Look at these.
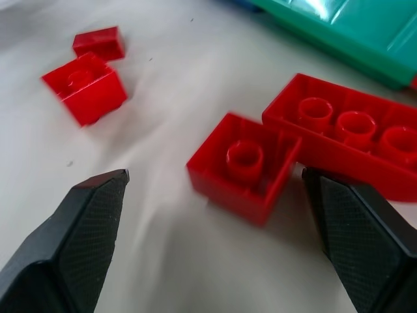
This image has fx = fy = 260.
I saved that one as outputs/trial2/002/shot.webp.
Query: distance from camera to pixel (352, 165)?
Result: 0.094 m
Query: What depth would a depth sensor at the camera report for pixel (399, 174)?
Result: 0.083 m
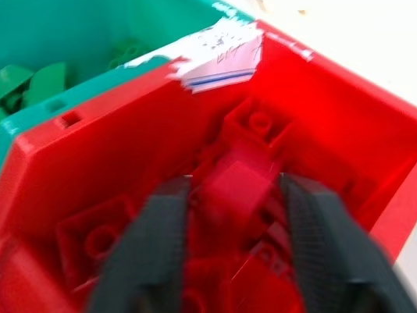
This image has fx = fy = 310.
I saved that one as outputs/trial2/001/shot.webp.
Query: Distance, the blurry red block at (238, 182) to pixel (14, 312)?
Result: 0.093 m
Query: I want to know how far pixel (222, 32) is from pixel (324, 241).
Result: 0.138 m
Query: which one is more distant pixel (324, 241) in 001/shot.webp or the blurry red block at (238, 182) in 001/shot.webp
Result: the blurry red block at (238, 182) in 001/shot.webp
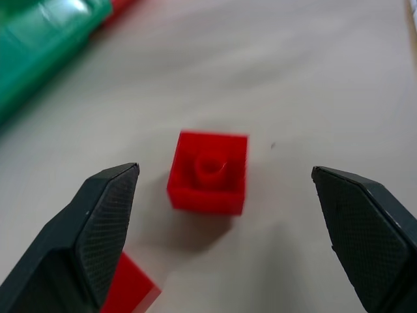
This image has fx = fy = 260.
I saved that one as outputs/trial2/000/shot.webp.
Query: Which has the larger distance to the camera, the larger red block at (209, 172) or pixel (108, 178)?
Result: the larger red block at (209, 172)
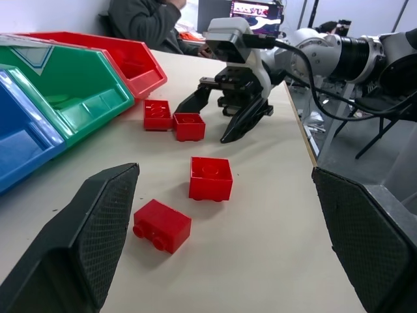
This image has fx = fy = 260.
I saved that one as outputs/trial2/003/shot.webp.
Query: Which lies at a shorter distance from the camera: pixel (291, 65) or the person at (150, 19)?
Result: pixel (291, 65)
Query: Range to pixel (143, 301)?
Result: 0.131 m
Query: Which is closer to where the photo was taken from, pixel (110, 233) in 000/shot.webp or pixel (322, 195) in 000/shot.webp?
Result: pixel (110, 233) in 000/shot.webp
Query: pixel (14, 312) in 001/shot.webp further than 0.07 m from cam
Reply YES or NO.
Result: YES
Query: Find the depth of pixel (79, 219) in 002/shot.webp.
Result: 0.063 m
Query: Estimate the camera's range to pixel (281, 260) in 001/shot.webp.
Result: 0.139 m
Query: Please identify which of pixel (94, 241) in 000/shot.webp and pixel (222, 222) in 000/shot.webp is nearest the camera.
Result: pixel (94, 241) in 000/shot.webp
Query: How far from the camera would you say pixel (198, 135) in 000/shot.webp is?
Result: 0.123 m
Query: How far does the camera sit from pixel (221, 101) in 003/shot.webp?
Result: 0.344 m
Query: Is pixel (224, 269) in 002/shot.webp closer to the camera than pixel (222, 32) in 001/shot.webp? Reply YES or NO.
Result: YES
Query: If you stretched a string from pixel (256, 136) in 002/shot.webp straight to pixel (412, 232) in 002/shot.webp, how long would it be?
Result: 0.059 m
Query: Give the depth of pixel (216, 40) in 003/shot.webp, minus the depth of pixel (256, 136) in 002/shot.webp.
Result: 0.163 m
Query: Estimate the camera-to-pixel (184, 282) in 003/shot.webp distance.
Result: 0.143 m
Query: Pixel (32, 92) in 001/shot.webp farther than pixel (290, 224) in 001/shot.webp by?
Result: 0.099 m
